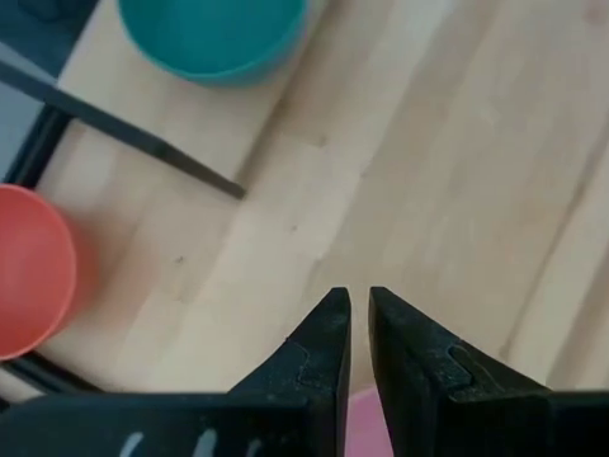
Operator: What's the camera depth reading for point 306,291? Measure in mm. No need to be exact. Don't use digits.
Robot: three hundred ninety-seven millimetres
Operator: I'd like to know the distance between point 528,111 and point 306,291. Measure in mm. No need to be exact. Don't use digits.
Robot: two hundred seventy-nine millimetres
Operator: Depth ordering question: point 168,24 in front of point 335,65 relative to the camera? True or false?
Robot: true
